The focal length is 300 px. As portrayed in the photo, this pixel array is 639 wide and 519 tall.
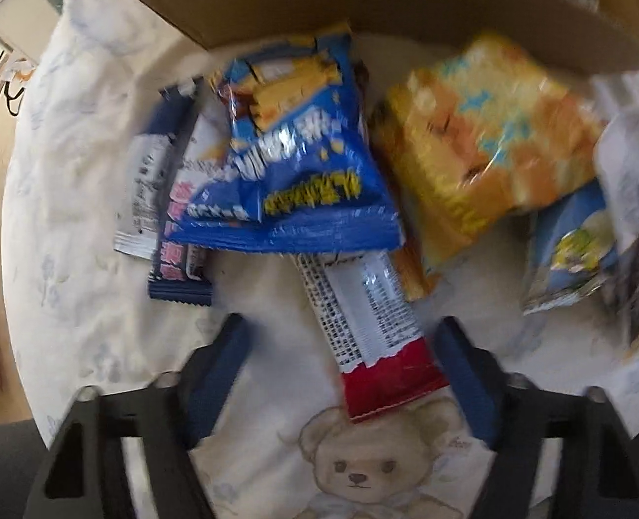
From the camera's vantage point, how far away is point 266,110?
0.099m

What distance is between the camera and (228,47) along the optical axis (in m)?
0.131

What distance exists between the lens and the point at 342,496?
4.27 inches

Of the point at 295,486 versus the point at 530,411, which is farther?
the point at 295,486

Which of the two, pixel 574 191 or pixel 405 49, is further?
pixel 405 49

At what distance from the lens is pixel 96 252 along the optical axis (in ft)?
0.419

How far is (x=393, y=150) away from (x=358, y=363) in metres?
0.078

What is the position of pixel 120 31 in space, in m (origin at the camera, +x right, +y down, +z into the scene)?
(-0.157, -0.167, 0.143)

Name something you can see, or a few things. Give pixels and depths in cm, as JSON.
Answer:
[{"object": "red-and-white bar", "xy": [373, 318], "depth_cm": 10.8}, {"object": "yellow-orange bag", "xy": [483, 135], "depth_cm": 8.2}, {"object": "blue bag", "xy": [289, 161], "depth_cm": 8.0}]

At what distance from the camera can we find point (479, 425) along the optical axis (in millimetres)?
64

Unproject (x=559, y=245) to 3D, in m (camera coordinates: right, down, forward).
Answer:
(0.088, -0.004, 0.086)

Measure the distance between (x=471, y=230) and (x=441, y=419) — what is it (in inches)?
3.25

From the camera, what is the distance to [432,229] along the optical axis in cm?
9.6

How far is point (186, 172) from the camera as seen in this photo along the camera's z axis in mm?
114

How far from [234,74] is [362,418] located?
14.6cm

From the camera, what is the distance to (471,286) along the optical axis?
11.7cm

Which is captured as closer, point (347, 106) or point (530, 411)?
point (530, 411)

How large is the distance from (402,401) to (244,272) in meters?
0.082
